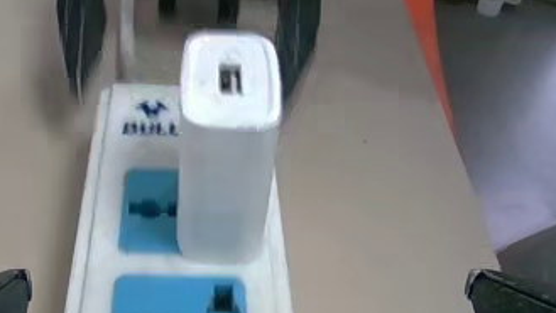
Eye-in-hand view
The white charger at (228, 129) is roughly 2.1 centimetres across.
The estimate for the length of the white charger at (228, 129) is 5.8 centimetres.
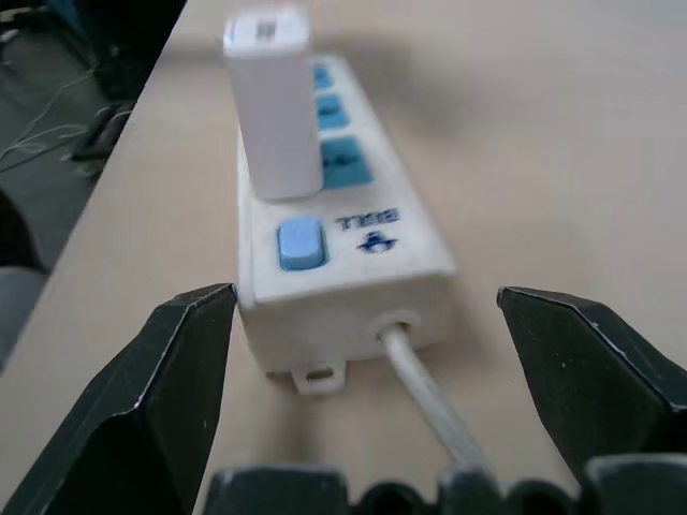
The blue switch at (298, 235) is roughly 1.1 centimetres across.
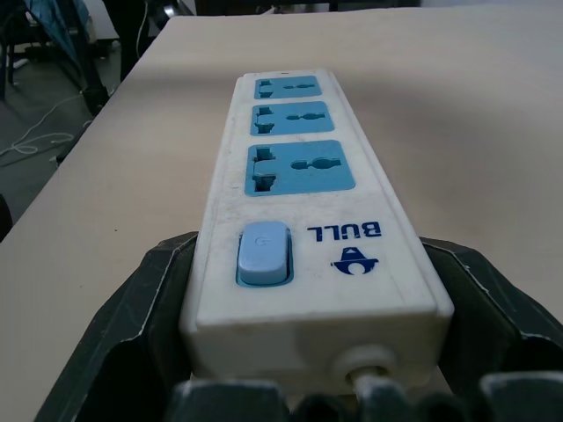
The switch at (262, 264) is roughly 1.0 centimetres across.
